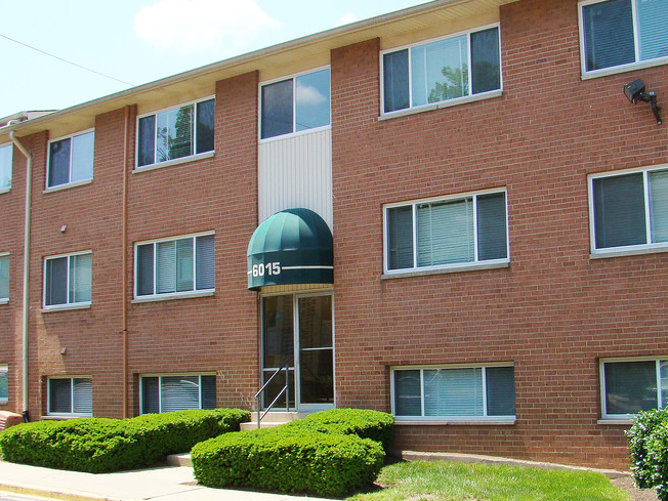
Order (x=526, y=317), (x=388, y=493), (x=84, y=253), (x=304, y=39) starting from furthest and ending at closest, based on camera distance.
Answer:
(x=84, y=253) > (x=304, y=39) > (x=526, y=317) > (x=388, y=493)

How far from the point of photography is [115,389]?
18.6 m

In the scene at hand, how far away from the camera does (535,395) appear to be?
12.6 m

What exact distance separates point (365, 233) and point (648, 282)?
5074 millimetres

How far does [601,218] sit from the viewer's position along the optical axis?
12.4 metres

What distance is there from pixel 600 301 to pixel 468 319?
2222mm

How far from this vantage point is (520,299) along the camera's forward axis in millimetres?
12916

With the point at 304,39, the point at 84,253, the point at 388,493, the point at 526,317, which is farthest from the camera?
the point at 84,253

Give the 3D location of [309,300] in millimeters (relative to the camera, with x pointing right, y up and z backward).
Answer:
(-449, -954, -15929)

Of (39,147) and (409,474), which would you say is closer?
(409,474)

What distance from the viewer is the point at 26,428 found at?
587 inches

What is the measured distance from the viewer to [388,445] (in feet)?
45.6

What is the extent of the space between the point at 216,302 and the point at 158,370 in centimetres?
220

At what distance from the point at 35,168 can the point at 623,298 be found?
49.8ft

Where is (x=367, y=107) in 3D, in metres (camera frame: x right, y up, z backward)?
(0.61, 2.59, -15.20)

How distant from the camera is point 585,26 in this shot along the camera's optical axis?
13049 mm

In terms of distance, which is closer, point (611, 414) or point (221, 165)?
point (611, 414)

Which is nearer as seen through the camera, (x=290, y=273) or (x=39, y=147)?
(x=290, y=273)

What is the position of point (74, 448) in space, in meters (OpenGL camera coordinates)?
(-4.25, -3.25, -14.04)

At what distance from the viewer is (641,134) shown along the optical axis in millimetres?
12156

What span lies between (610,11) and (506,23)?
169 centimetres

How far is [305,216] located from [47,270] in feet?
27.9

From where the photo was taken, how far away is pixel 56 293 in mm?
20546
